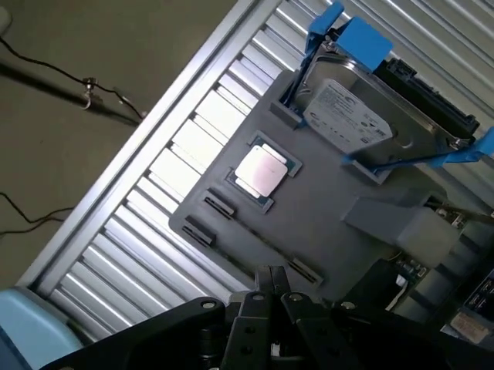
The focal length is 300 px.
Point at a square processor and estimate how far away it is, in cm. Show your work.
Location: (261, 169)
Edge pixels: (245, 156), (280, 182)
Apparent size = sqrt((280 - 245)^2 + (182 - 156)^2) = 44 px
Physical size: about 4.3 cm
Distance from the camera = focal length * physical size / apparent size = 300 * 4.3 / 44 = 29.3 cm
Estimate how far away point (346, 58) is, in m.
0.168
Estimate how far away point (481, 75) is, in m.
0.316
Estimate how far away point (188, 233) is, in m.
0.297
